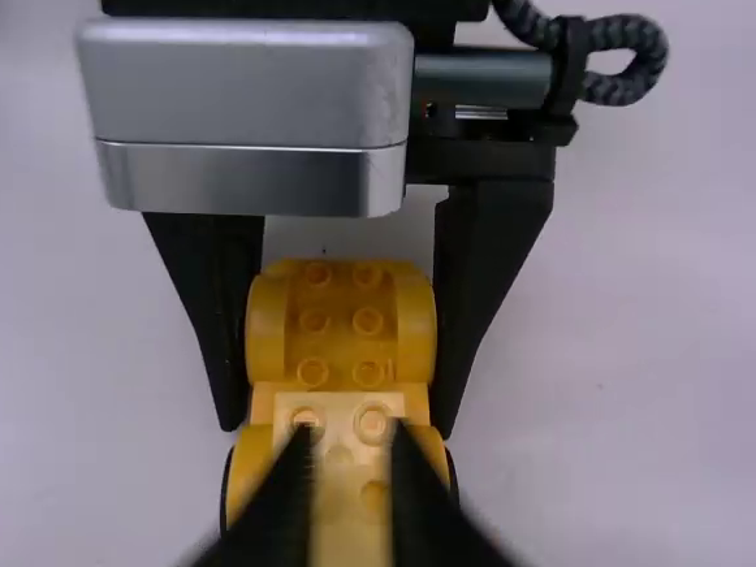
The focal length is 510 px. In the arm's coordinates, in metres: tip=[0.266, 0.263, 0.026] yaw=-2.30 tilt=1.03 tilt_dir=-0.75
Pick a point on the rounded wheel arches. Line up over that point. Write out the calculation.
Rounded wheel arches: pixel (417, 320)
Going straight down, the gripper lands at: (349, 472)
Gap right in the picture ~ 0.019 m
Gap up in the picture ~ 0.039 m
Picture right, in the arm's axes = (cos(yaw), sin(yaw)) = (cos(-2.30), sin(-2.30)) = (-0.666, -0.746)
Picture up, in the arm's axes = (-sin(yaw), cos(yaw)) = (0.746, -0.666)
Move = gap right * picture right + gap up * picture up = 0.019 * (-0.666, -0.746) + 0.039 * (0.746, -0.666) = (0.016, -0.040) m
Goal = tip + move = (0.266, 0.263) + (0.016, -0.040) = (0.282, 0.223) m
Length of the move = sqrt(0.016**2 + (-0.040)**2) = 0.043 m
Lined up already (within 0.02 m)? 0.043 >= 0.02, so no
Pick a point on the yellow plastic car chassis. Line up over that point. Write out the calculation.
Yellow plastic car chassis: pixel (340, 350)
Going straight down, the gripper lands at: (349, 472)
Gap right in the picture ~ -0.002 m
Gap up in the picture ~ 0.033 m
Picture right, in the arm's axes = (cos(yaw), sin(yaw)) = (cos(-2.30), sin(-2.30)) = (-0.666, -0.746)
Picture up, in the arm's axes = (-sin(yaw), cos(yaw)) = (0.746, -0.666)
Move = gap right * picture right + gap up * picture up = -0.002 * (-0.666, -0.746) + 0.033 * (0.746, -0.666) = (0.026, -0.020) m
Goal = tip + move = (0.266, 0.263) + (0.026, -0.020) = (0.292, 0.243) m
Length of the move = sqrt(0.026**2 + (-0.020)**2) = 0.033 m
Lined up already (within 0.02 m)? 0.033 >= 0.02, so no
